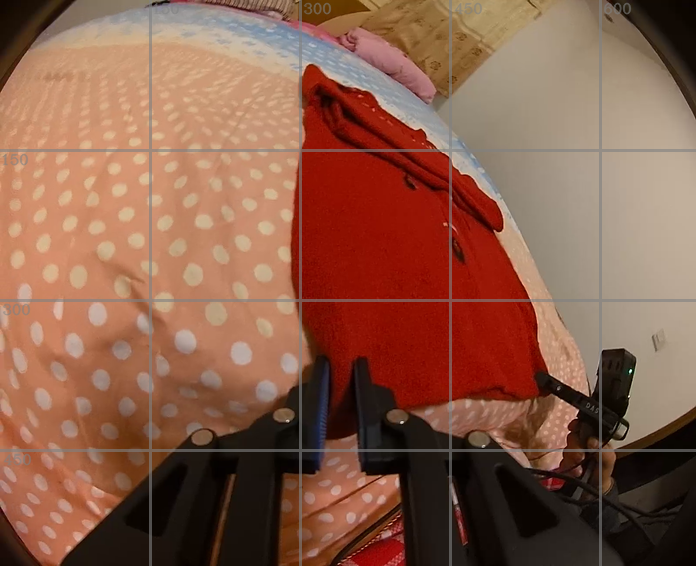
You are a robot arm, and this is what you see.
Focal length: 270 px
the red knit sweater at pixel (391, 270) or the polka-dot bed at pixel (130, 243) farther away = the red knit sweater
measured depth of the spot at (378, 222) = 19.2 centimetres
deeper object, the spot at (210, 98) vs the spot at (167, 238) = the spot at (210, 98)
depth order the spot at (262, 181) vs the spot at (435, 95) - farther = the spot at (435, 95)
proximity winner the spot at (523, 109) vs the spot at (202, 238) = the spot at (202, 238)
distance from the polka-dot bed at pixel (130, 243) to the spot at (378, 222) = 16.3 centimetres
